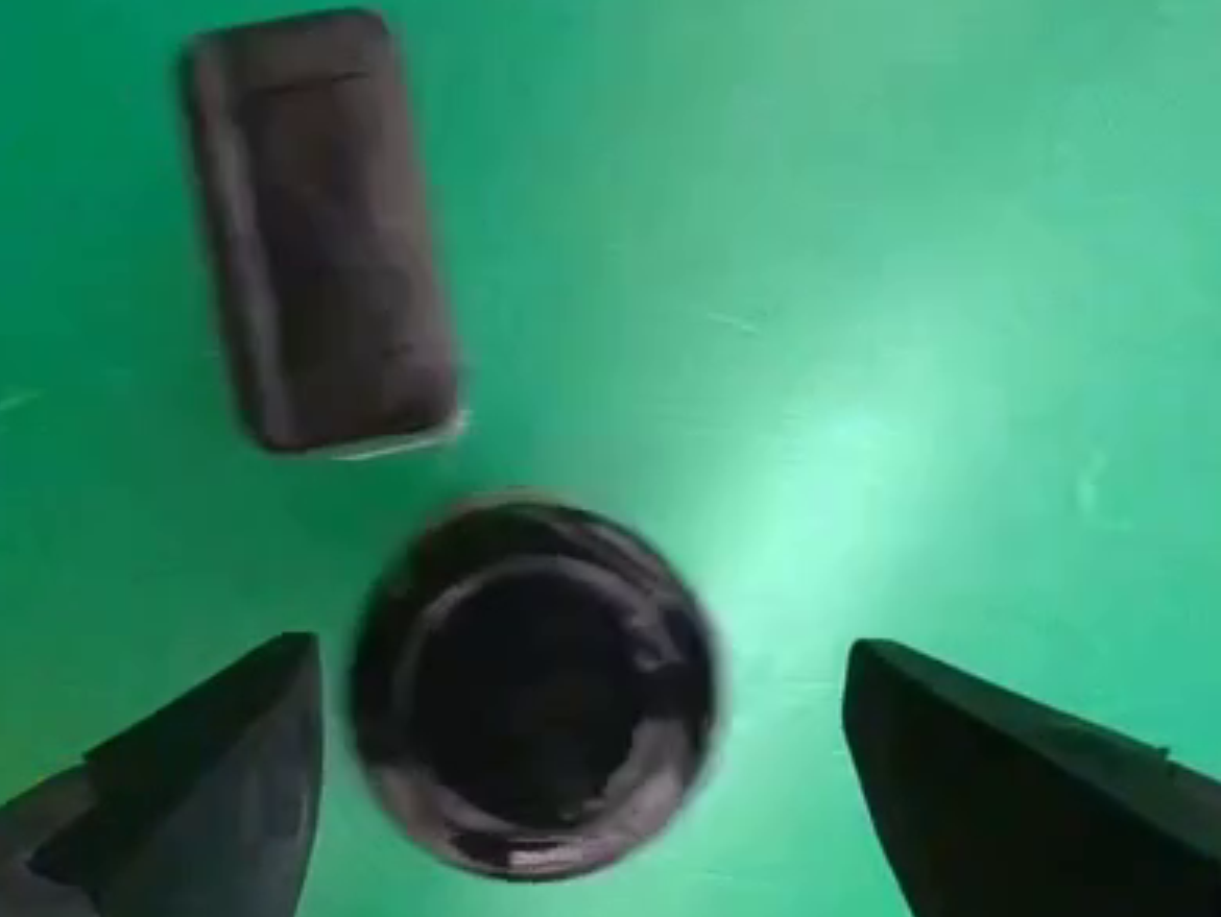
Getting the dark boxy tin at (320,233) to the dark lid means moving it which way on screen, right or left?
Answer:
Right
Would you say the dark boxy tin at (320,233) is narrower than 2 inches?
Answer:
Yes
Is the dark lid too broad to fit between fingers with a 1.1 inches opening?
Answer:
Yes
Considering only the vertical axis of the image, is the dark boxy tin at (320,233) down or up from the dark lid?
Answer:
Up
